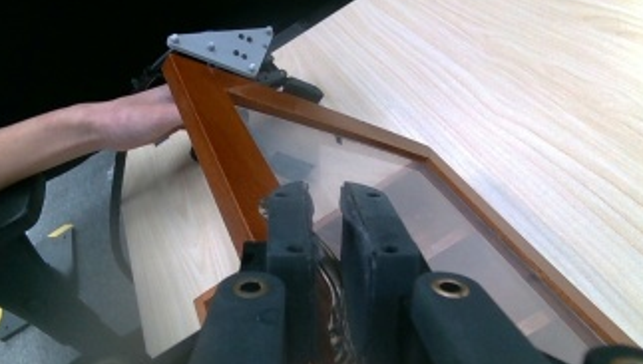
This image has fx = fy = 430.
* **distance camera to the surface at (x=430, y=152):** 349 mm
* **distance camera to the surface at (x=518, y=114):** 377 mm
* **the surface at (x=48, y=269) z-depth:** 492 mm
* **the surface at (x=6, y=154) → the surface at (x=518, y=114) length:** 459 mm
* **deeper object, the surface at (x=263, y=303) vs the surface at (x=6, y=154):** The surface at (x=6, y=154)
* **the surface at (x=170, y=325) depth value:** 369 mm
